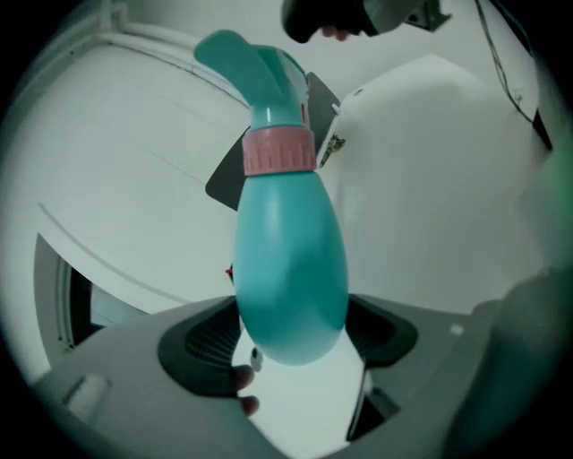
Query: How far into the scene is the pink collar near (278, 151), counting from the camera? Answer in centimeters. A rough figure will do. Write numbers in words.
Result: Five centimetres.
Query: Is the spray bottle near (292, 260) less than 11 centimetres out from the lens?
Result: Yes.
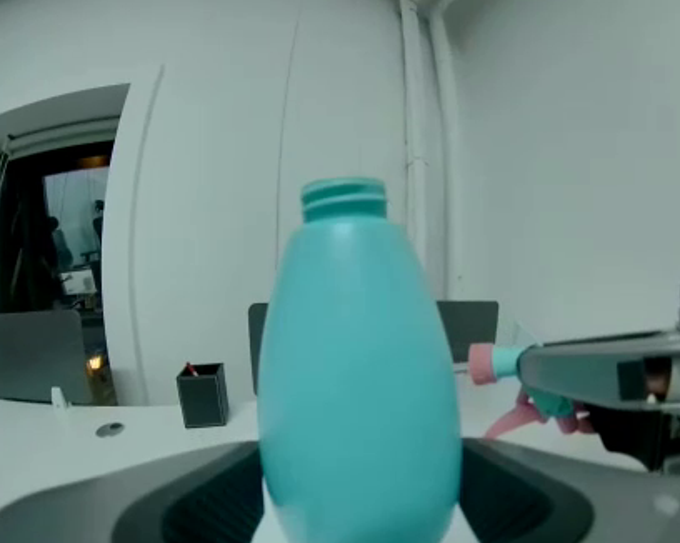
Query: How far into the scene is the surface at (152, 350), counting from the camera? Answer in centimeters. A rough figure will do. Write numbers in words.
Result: Sixty-seven centimetres.
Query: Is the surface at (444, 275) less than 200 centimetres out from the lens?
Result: Yes.
